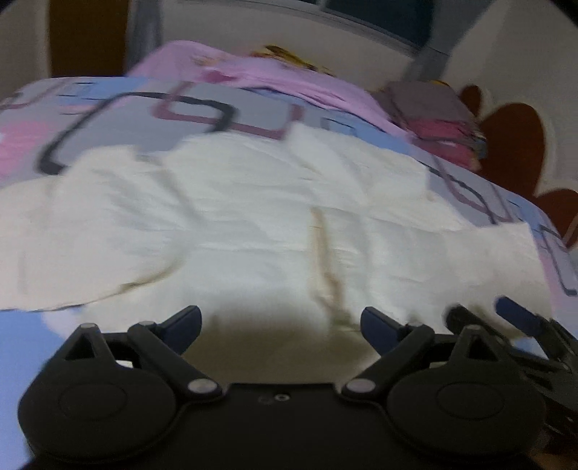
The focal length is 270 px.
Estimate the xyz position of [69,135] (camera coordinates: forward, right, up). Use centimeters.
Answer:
(29.2, -32.5, 16.8)

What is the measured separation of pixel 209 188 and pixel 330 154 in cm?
16.0

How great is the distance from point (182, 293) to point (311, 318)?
108mm

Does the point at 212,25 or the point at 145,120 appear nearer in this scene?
the point at 145,120

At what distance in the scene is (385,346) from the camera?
0.116 metres

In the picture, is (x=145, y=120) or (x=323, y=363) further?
(x=145, y=120)

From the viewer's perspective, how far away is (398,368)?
6.8 cm

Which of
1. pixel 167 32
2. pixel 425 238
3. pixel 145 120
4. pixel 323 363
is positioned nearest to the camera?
pixel 323 363

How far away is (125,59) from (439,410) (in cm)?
203.9

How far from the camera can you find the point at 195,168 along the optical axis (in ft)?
0.891

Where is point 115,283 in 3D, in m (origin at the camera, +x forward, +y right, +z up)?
(0.180, -0.129, -0.030)

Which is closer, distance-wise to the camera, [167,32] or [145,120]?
[145,120]

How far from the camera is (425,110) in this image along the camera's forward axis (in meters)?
1.154

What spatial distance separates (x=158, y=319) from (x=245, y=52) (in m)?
1.737

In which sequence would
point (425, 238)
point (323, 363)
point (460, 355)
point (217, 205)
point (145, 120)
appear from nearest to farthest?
point (460, 355)
point (323, 363)
point (217, 205)
point (425, 238)
point (145, 120)

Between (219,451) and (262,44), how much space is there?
1846mm

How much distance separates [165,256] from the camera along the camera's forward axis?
20.6 centimetres

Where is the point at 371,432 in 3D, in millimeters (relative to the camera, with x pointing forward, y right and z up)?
(44, 19, -39)

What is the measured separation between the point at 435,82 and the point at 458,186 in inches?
55.87

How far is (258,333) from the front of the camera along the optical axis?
0.654 ft

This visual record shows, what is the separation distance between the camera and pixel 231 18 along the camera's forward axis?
1203 millimetres

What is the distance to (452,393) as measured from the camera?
0.162ft

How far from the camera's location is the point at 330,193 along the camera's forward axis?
313mm
